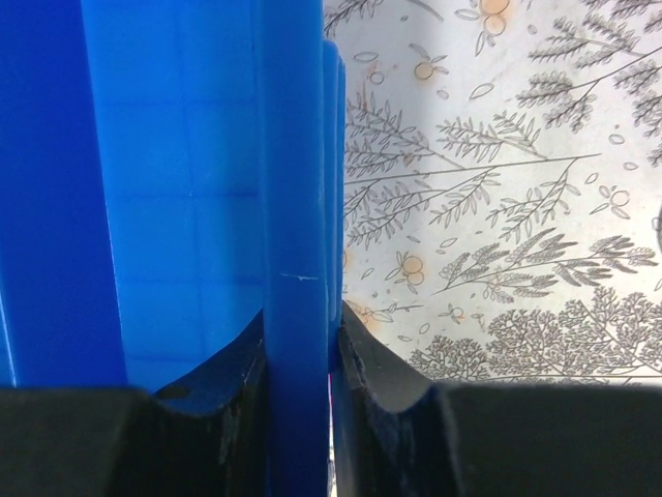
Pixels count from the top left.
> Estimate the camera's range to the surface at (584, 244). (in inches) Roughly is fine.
9
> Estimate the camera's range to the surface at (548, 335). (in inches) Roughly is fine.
10
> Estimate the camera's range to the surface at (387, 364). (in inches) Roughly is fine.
4
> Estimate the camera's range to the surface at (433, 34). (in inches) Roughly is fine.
8
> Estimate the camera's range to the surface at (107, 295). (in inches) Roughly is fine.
7
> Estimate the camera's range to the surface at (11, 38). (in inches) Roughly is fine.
6
